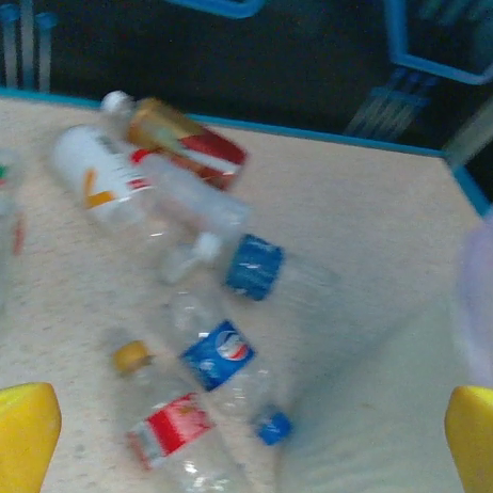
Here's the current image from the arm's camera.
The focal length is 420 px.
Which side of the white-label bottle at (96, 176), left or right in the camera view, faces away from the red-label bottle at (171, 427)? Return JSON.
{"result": "left"}
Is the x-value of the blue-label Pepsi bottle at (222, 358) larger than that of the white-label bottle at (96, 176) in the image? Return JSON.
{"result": "yes"}
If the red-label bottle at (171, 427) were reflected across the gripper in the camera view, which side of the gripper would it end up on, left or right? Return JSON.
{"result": "right"}
